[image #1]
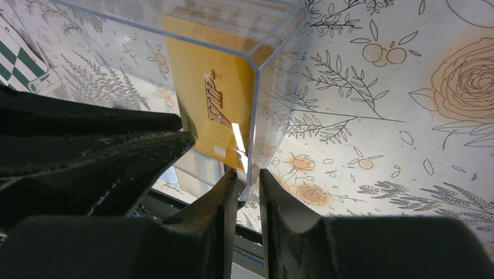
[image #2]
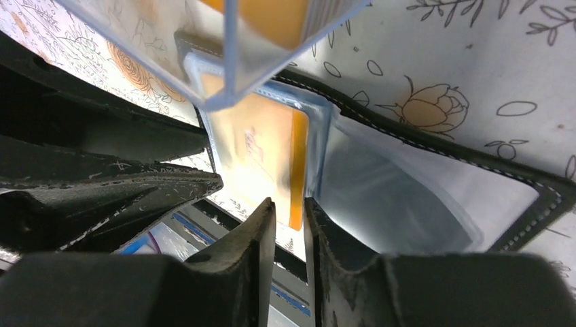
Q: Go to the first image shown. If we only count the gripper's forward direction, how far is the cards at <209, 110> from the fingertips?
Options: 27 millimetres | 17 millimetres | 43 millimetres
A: 17 millimetres
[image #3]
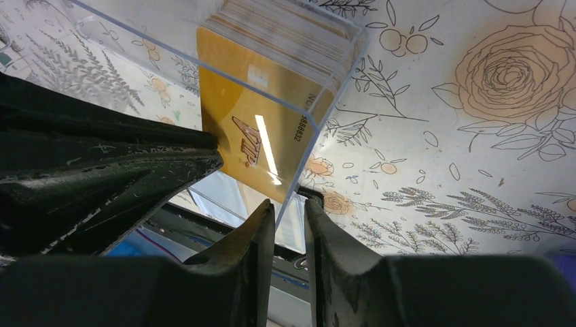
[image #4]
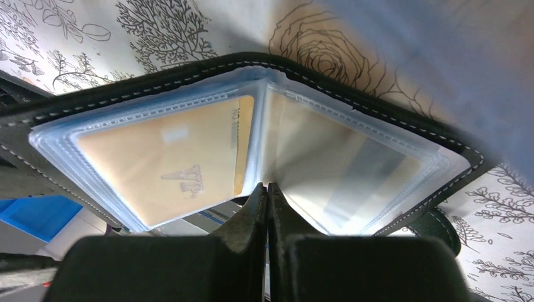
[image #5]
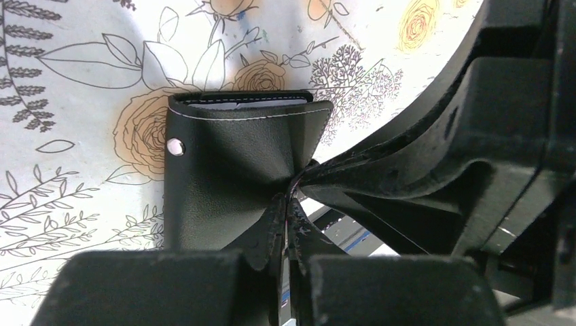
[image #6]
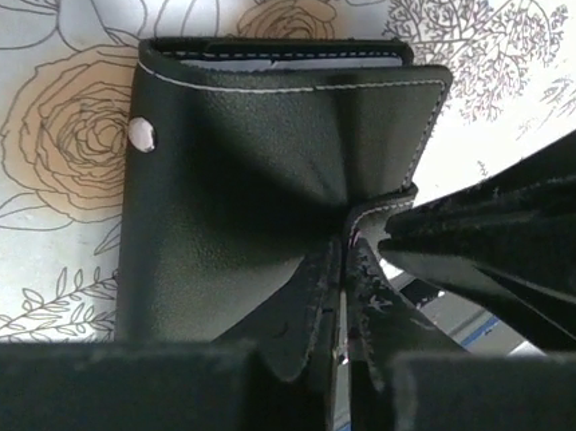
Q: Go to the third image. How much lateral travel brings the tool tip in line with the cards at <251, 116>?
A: 16 millimetres to the left
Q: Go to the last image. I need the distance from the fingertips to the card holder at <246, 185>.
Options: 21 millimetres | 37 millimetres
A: 37 millimetres
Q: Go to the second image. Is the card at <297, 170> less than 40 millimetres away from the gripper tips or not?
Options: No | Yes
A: Yes
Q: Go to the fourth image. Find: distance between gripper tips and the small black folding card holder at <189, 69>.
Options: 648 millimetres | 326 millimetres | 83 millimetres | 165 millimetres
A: 83 millimetres
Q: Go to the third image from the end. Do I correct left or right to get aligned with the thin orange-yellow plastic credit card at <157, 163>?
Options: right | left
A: left
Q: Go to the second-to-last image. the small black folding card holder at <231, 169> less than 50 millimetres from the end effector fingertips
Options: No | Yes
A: Yes
